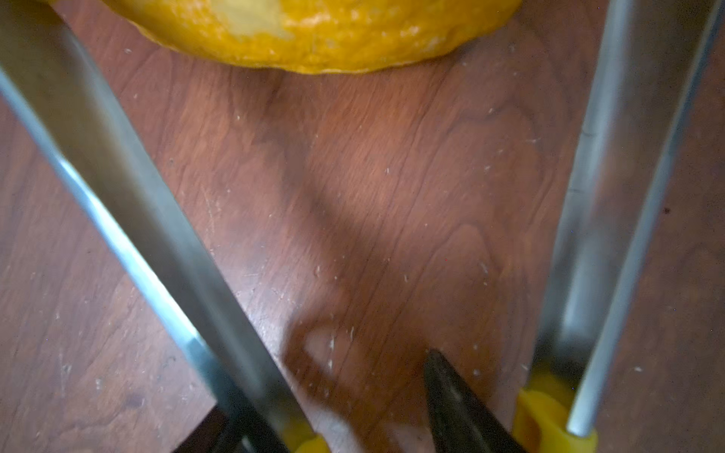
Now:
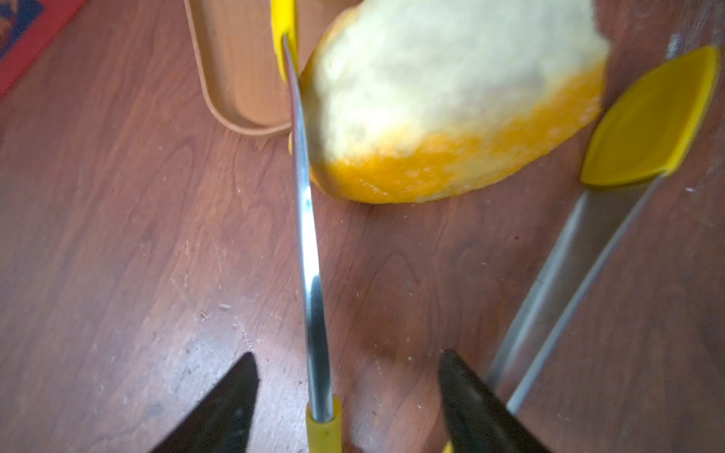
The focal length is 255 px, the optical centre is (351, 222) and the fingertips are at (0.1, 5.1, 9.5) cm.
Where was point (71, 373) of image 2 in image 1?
[31, 346]
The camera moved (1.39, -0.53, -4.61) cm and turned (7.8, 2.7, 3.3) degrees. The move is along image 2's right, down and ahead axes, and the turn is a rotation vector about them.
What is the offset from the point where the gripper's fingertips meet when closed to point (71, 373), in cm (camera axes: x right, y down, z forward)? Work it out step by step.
Match in image 1: (31, 346)
Lens distortion: small
With the camera's turn undone = (31, 346) rotated by (-7.8, -2.7, -3.3) degrees = (-24, 425)
Parallax in x = -24 - 71 = -95 px
Pixels from centre = -24 - 351 = -375 px
Depth = (focal length · move right - pixels from centre · move ahead) / parallax = (255 · 1.39 - (-375) · (-4.61)) / (-95) = (354.45 - 1728.75) / (-95) = -1374.3 / (-95) = 14.5 cm
Right of the camera ≈ -16.0 cm
Down from the camera ≈ 8.1 cm
From the fingertips = (right, down, depth) - fingertips = (-16.0, 8.1, 14.5) - (0.1, 5.1, 9.5) = (-16.1, 3.0, 5.0) cm
Between the fingers? no
